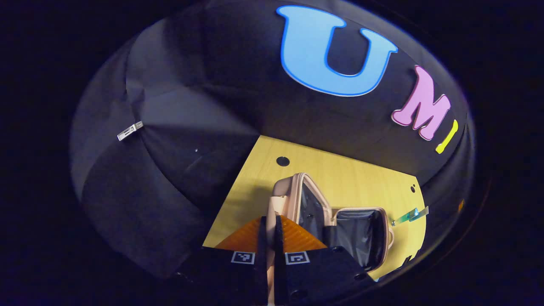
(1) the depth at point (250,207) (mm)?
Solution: 402 mm
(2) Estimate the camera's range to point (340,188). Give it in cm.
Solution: 48.3 cm
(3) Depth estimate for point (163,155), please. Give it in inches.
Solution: 15.7 in
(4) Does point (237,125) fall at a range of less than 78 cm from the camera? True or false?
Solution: True
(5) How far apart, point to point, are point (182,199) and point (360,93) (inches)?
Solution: 30.6 in
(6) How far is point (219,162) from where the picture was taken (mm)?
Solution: 608 mm
